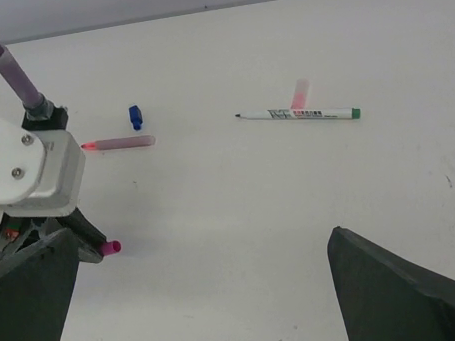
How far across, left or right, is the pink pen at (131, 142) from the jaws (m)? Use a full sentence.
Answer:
Lining my fingers up with the pink pen at (131, 142) takes a sideways move of 0.092 metres left.
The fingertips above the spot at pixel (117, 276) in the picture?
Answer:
Yes.
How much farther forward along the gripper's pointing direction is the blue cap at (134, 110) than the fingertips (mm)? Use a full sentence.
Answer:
The approach-axis offset between the TCP and the blue cap at (134, 110) is 336 millimetres.
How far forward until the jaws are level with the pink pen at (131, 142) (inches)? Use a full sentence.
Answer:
The gripper's remaining advance to be level with the pink pen at (131, 142) is 11.6 inches.
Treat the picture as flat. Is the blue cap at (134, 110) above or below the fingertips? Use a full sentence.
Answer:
The blue cap at (134, 110) appears above the fingertips in the picture.
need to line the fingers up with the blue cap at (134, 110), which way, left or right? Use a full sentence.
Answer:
With the gripper as reference, the blue cap at (134, 110) sits to the left.
